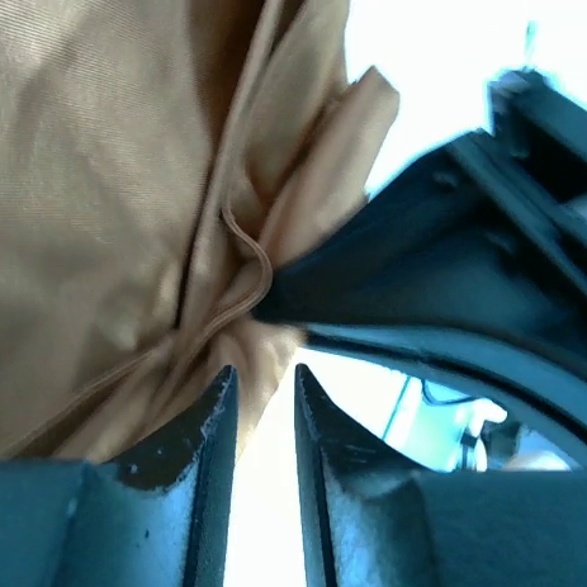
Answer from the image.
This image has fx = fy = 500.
viewer distance to the cloth @ (88, 176): 12.1 cm
the cloth @ (88, 176) L-R distance from jaws: left by 4.2 cm
